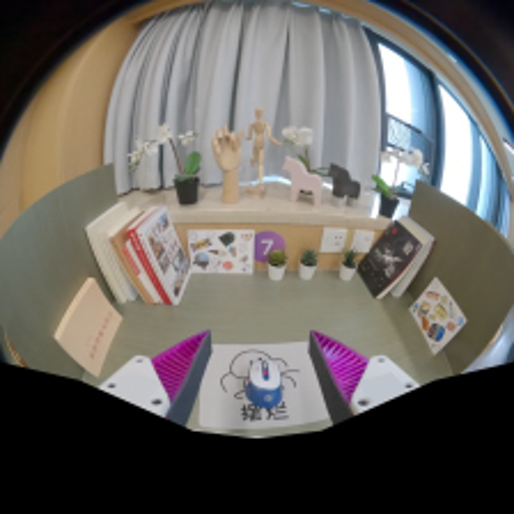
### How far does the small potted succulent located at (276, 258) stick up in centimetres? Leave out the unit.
8.9

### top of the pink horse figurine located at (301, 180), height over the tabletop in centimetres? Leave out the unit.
35.1

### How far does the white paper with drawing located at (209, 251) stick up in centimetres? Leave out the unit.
13.7

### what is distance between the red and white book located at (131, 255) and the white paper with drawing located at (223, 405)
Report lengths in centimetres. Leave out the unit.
40.9

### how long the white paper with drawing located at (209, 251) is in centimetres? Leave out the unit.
21.0

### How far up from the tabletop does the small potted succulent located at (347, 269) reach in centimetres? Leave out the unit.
9.8

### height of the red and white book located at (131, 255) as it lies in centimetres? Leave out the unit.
19.4

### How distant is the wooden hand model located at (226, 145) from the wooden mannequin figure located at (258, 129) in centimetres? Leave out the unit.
15.9

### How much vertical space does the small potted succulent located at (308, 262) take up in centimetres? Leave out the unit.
8.8

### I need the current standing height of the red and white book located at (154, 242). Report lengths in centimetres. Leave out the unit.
23.7

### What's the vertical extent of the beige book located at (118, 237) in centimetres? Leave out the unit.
22.7

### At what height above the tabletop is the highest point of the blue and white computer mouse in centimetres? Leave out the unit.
4.8

